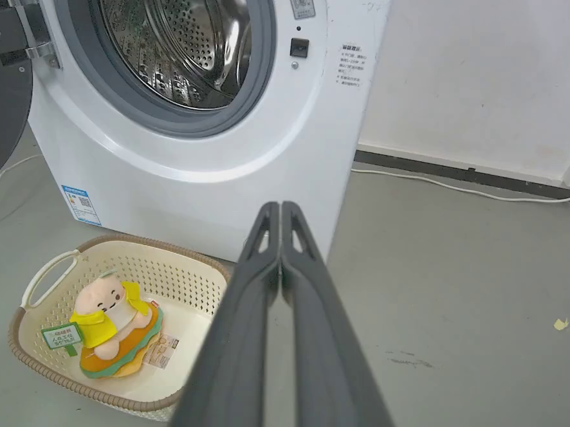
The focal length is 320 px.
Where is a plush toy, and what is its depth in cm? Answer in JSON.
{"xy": [118, 319], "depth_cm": 48.4}
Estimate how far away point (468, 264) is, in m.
0.746
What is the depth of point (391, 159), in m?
1.005
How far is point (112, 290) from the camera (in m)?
0.490
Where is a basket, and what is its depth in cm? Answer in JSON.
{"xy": [181, 278], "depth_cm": 58.7}
